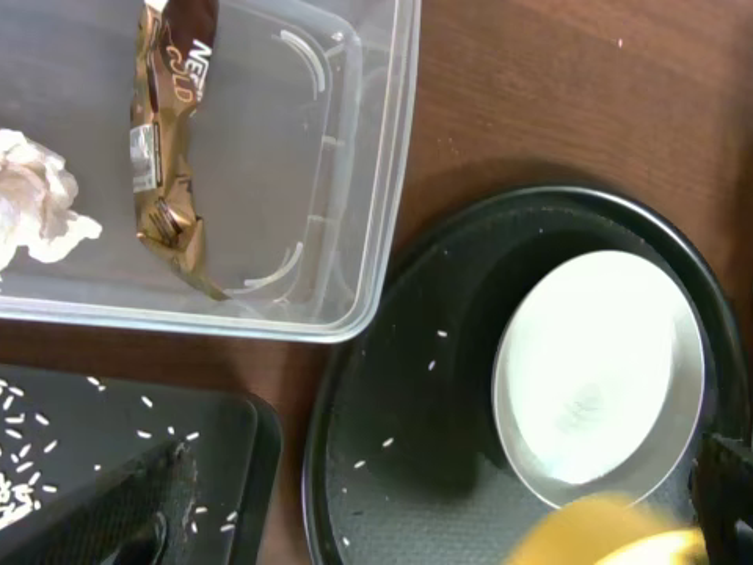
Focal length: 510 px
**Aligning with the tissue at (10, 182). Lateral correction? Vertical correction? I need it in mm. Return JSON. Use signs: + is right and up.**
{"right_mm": -181, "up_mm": 18}

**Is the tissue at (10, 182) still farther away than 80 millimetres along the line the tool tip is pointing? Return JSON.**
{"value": true}

